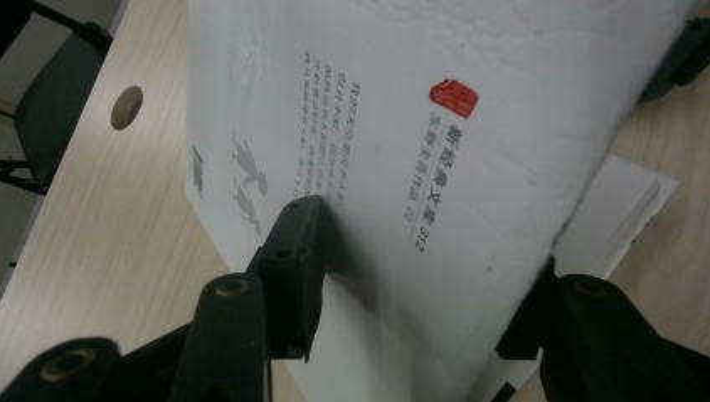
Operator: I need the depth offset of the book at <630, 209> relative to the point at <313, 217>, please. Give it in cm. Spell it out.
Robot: Seven centimetres.
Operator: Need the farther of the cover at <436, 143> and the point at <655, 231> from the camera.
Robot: The point at <655, 231>.
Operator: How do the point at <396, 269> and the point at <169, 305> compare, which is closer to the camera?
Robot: The point at <396, 269>.
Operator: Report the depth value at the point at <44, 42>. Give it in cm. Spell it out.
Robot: One hundred thirty-seven centimetres.
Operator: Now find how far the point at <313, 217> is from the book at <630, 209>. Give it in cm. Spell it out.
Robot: Fifteen centimetres.
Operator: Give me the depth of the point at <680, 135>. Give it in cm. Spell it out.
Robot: Sixteen centimetres.
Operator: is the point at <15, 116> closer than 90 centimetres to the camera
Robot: No.
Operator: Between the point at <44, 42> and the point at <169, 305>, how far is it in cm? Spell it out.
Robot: One hundred sixty-five centimetres.
